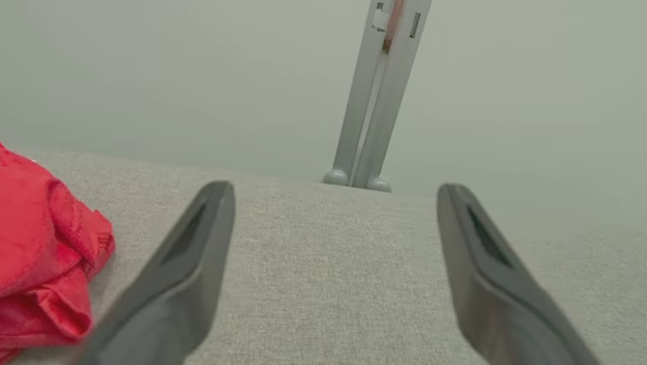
Quick one: point (x=517, y=290) nearer the lens than point (x=355, y=170)?
A. Yes
B. No
A. Yes

What's the z-distance of point (x=423, y=135) from the camera?
A. 1.47 m
B. 0.23 m
C. 0.79 m
D. 0.43 m
C. 0.79 m

What's the additional depth of point (x=566, y=282) compared with point (x=418, y=334)?
A. 0.20 m
B. 0.06 m
C. 0.13 m
D. 0.09 m
D. 0.09 m

What's the depth of point (x=377, y=1) in this frame?
A. 1.87 m
B. 0.70 m
C. 1.14 m
B. 0.70 m

If you stretched a string from point (x=423, y=135) straight to point (x=418, y=334), how long would it be?
A. 0.13 m
B. 0.26 m
C. 0.52 m
D. 1.06 m
C. 0.52 m

I want to know how far point (x=355, y=170) is from point (x=377, y=1).
A. 0.12 m
B. 0.26 m
C. 1.26 m
D. 0.58 m
B. 0.26 m

what is distance of point (x=402, y=89) to the camera
A. 0.11 m
B. 0.40 m
C. 0.76 m
D. 0.21 m
C. 0.76 m

